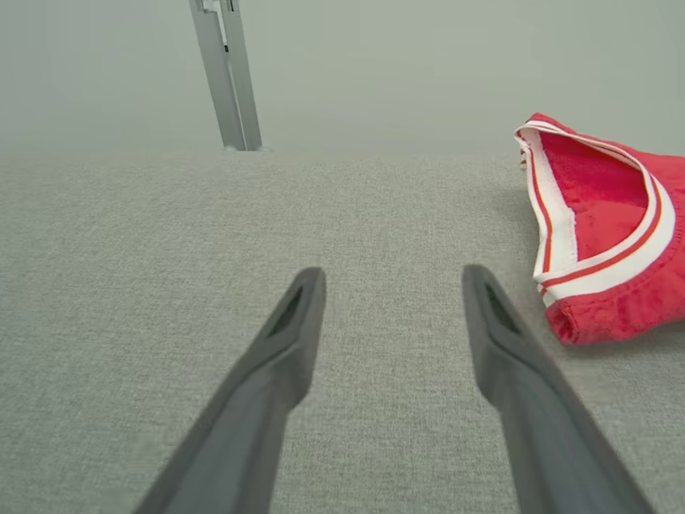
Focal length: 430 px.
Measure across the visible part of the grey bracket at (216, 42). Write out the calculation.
True span ≈ 7.7 cm
Endpoints: (198, 46), (242, 37)
Span in pixels = √((242 − 198)² + (46 − 37)²) = 45 px
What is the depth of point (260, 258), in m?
0.286
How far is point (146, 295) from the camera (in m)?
0.256
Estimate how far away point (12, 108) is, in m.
0.773
